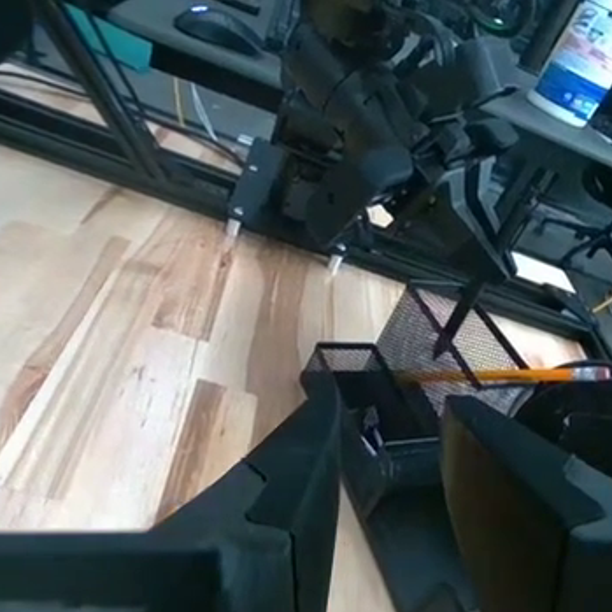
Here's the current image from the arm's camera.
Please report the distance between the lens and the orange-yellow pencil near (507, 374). ~35 centimetres
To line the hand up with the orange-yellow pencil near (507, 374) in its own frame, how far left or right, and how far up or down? Right by 9 centimetres; down by 10 centimetres
